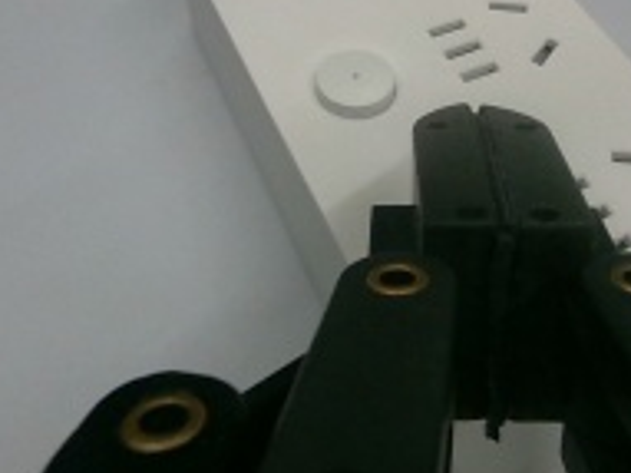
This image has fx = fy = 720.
> Please give distance of point column 500, row 28 from point column 242, row 289. Measure in centimetres.
7.4 cm
> Quick one: point column 242, row 289 or point column 180, row 401, which is farther out from the camera?
point column 242, row 289
> What's the depth to point column 500, row 28? Measure in centimetres.
13.9 cm
> Compute the norm of the vector from point column 219, row 229 to point column 153, row 382. Measure in centimetres.
9.1 cm
> How far is point column 153, row 382 from where the picture was taken? Measure in centimetres.
6.8 cm
> How far off is point column 457, row 226 from whoever took this picture? Measure in centimetres.
7.9 cm
> Of point column 219, row 229 and point column 424, row 296, which has the smaller depth?
point column 424, row 296
